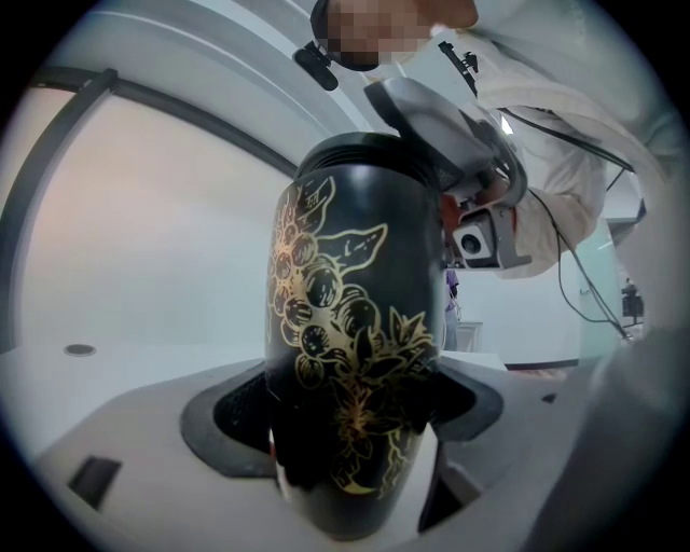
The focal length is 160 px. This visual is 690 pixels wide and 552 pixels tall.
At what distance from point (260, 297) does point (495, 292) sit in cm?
260.1

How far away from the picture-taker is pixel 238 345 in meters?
0.667

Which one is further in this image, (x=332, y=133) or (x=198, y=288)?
(x=332, y=133)

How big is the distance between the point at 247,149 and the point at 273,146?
166 mm

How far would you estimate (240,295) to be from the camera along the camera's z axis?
28.03 inches

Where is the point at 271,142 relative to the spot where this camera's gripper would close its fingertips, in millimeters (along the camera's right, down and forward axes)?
(-493, -882, 680)

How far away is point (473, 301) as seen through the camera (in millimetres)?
1880

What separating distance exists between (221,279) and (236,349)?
344 millimetres

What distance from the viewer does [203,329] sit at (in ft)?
1.800

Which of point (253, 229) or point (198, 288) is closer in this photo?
point (198, 288)

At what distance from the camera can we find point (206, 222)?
59.3cm

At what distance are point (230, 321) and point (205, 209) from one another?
544mm

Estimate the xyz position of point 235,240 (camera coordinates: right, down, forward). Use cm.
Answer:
(-56.8, -17.3, 71.0)

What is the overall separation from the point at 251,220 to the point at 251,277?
313mm

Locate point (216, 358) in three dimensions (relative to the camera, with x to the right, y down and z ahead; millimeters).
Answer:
(-603, 378, 570)

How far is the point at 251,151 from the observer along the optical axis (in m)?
0.760

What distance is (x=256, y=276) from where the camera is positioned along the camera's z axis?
789 millimetres

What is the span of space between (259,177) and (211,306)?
76.9cm

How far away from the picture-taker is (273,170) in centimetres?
89.6

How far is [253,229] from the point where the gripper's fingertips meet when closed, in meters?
0.916

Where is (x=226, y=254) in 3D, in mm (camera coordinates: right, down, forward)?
(-586, -99, 672)

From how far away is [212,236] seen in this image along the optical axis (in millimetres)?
619
